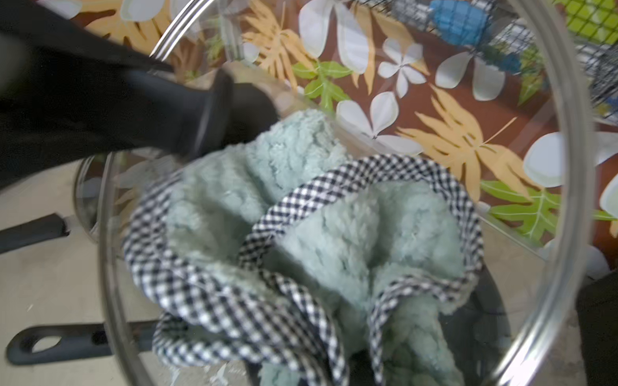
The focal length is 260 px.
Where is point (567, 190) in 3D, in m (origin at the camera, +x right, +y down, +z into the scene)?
(0.098, -0.001, 0.092)

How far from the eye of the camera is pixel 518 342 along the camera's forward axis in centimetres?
8.8

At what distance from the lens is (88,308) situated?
0.382 metres

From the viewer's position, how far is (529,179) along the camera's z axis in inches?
16.46

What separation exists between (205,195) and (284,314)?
0.143 feet

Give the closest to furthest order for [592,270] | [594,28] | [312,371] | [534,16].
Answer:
[312,371]
[534,16]
[594,28]
[592,270]

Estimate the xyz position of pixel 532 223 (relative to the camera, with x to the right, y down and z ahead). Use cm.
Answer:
(41.5, 5.2, 45.4)

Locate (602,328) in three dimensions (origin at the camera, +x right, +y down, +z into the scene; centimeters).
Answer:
(40.4, 17.3, 32.8)

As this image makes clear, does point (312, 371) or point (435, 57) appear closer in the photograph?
point (312, 371)

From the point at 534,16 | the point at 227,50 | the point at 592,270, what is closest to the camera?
the point at 534,16

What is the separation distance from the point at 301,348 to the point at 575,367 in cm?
50.1

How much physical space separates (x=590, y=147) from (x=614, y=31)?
0.334 meters

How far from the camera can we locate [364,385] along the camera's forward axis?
66 millimetres

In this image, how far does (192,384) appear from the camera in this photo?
33.2 centimetres

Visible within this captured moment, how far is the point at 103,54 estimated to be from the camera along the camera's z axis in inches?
4.55

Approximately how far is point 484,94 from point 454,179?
41.9 centimetres

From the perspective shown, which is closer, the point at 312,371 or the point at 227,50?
the point at 312,371

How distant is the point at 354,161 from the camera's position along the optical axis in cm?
8.5

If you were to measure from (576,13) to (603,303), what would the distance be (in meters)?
0.361

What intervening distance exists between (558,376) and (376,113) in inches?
19.76

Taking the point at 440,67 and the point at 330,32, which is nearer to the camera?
the point at 440,67

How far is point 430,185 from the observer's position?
0.086 metres

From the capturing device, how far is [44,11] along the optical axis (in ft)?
0.335
